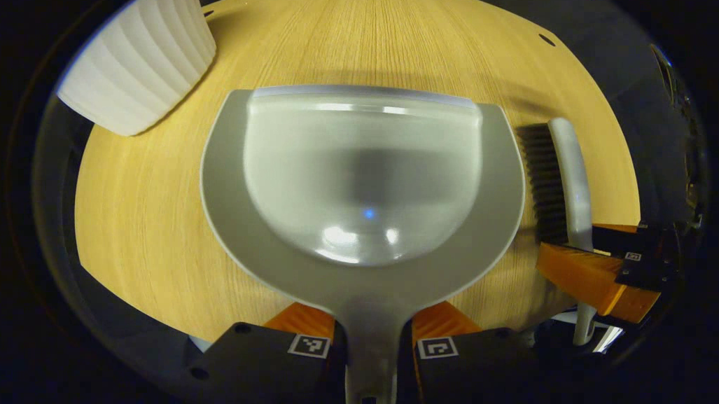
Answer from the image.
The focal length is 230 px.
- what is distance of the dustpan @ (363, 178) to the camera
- roughly 14.4 centimeters
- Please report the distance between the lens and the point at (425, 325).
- roughly 8.6 centimeters
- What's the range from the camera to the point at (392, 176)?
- roughly 14.5 centimeters
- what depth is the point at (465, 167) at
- roughly 14.6 centimeters
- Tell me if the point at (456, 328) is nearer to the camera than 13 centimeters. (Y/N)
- Y
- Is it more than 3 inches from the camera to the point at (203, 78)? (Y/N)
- Y
